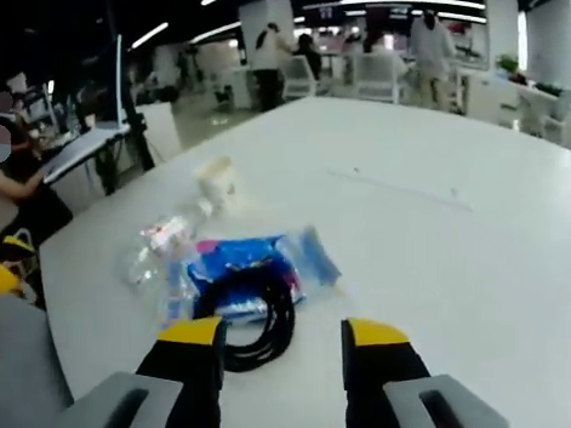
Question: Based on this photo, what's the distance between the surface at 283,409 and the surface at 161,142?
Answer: 2043 millimetres

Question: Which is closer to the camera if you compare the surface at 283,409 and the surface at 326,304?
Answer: the surface at 283,409

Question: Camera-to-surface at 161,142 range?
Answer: 1814 millimetres

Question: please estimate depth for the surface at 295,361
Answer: 219 millimetres

